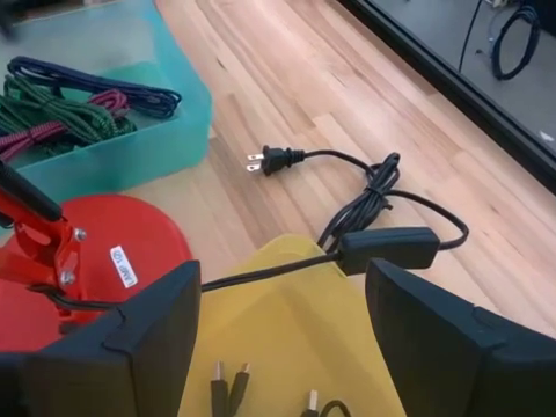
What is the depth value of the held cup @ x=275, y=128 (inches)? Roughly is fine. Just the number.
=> Held cup not visible
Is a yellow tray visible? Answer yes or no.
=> Yes
